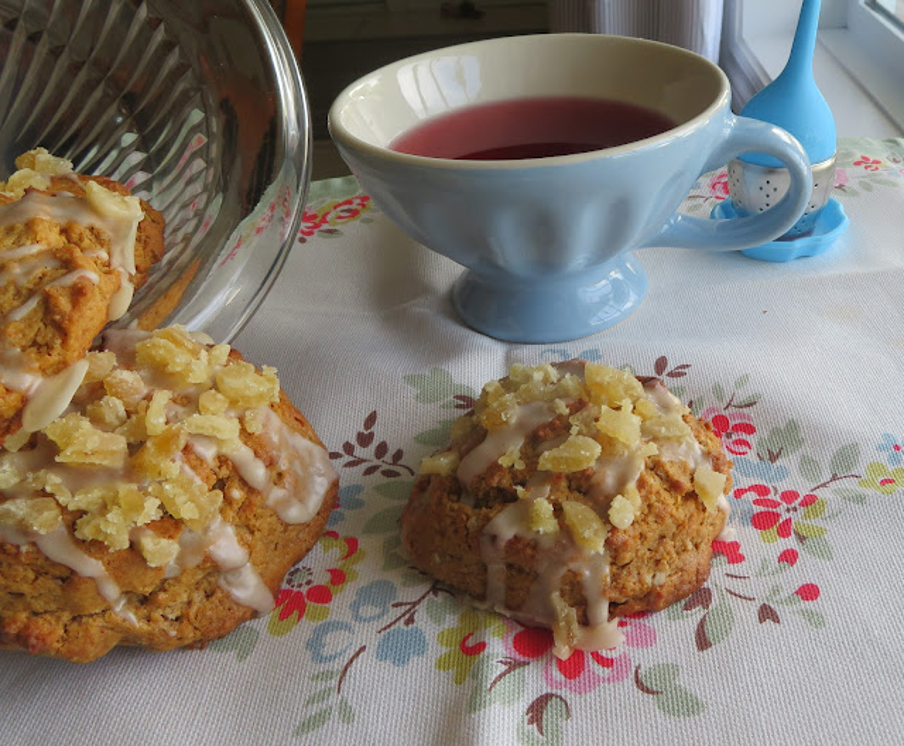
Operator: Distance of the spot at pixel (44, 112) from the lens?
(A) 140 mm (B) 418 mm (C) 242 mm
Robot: (B) 418 mm
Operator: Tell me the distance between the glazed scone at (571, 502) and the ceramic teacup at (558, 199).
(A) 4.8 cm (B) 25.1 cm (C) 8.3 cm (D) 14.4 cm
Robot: (C) 8.3 cm
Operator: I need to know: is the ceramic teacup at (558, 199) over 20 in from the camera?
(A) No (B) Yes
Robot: (A) No
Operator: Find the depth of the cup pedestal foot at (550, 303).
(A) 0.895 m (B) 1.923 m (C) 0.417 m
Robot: (C) 0.417 m
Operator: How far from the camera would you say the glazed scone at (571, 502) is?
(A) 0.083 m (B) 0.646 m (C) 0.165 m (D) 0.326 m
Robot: (D) 0.326 m
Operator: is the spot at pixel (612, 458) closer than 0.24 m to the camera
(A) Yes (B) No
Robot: (B) No
